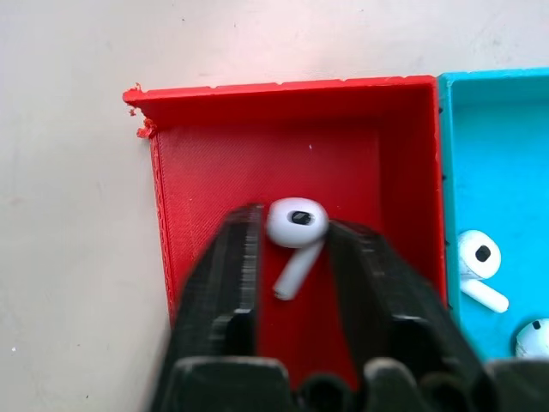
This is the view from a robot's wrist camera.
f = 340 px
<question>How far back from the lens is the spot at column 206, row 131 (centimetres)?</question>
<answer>10.5</answer>
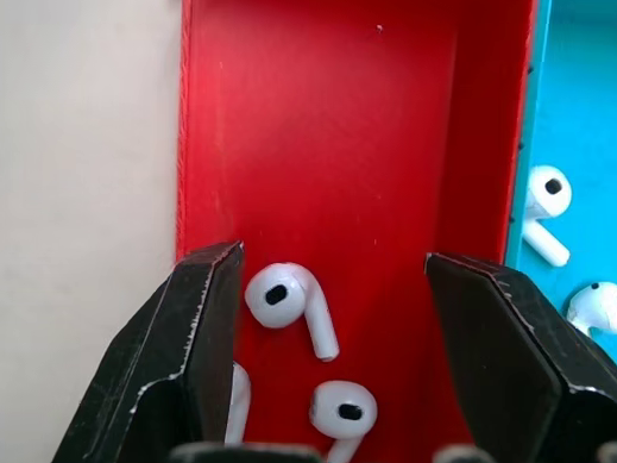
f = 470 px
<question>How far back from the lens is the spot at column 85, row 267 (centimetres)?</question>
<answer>12.1</answer>
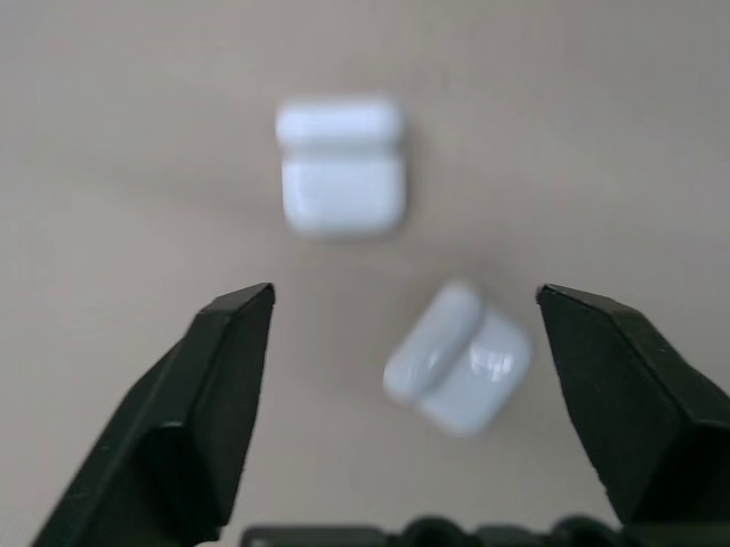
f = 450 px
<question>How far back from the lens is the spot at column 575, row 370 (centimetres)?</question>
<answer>8.7</answer>
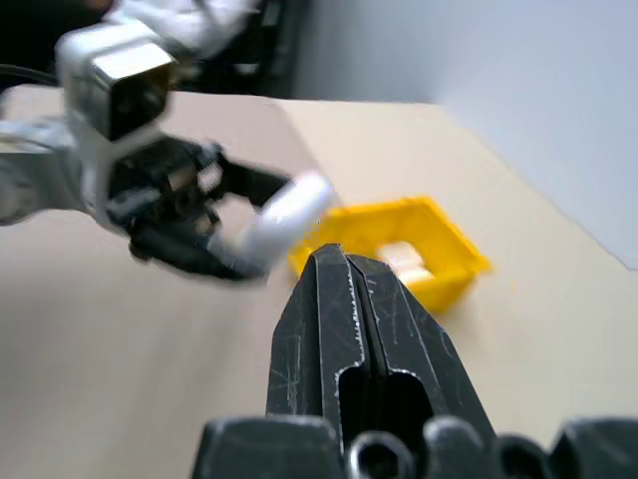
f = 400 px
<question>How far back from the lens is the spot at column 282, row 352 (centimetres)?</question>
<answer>6.3</answer>
